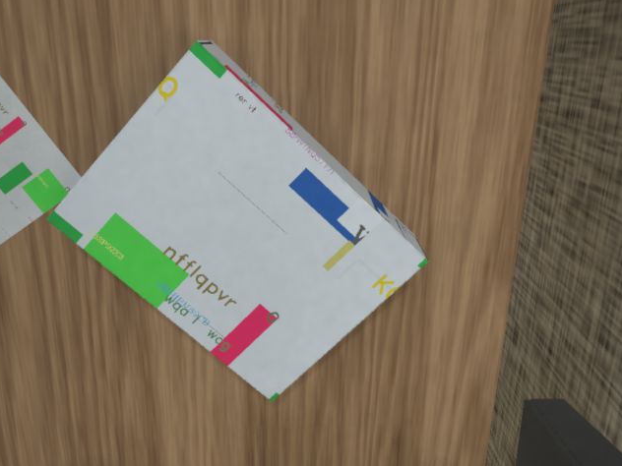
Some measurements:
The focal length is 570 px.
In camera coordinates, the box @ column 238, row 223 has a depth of 0.211 metres.
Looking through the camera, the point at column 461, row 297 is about 0.258 metres away.
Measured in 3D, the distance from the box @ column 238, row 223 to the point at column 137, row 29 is 0.087 metres.
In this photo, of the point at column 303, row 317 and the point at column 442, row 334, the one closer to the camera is the point at column 303, row 317.
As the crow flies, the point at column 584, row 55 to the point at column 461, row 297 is 0.334 metres.
